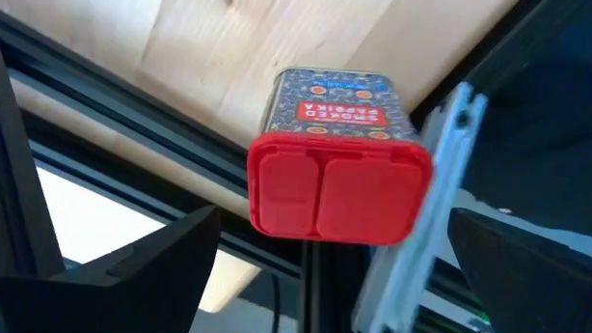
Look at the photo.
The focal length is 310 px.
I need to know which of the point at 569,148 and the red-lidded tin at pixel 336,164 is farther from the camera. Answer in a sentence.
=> It would be the point at 569,148.
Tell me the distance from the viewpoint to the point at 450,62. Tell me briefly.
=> 16.8 cm.
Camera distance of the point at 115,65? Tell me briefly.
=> About 17.6 cm.
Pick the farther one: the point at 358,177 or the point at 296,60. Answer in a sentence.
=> The point at 296,60 is deeper.
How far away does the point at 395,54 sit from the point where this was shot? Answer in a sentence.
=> Its depth is about 16.6 cm.
